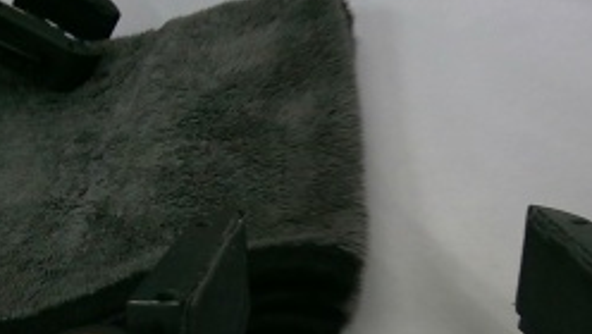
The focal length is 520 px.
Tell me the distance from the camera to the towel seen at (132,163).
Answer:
17.7 cm
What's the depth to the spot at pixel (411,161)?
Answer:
17.2 cm
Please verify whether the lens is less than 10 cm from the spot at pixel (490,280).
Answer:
no
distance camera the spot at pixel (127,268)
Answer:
14.1 cm
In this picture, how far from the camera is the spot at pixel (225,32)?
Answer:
21.2 cm
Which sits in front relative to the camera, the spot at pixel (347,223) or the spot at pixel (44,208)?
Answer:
the spot at pixel (347,223)
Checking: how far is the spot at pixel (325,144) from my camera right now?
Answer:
16.7 cm
